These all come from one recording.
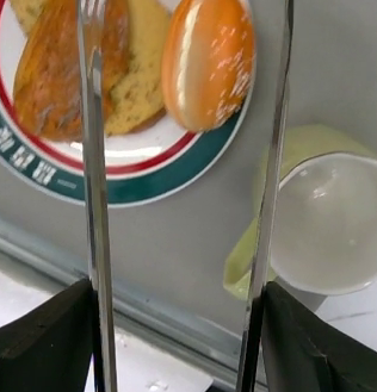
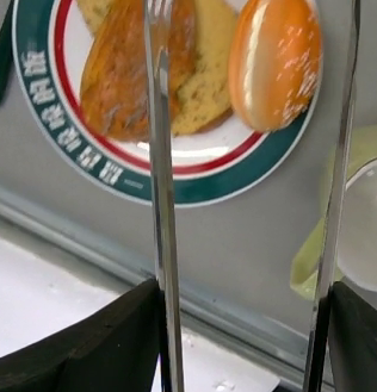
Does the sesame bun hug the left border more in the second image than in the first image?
no
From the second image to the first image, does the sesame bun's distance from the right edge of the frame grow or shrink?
grow
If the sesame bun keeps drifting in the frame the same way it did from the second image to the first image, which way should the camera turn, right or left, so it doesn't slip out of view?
left
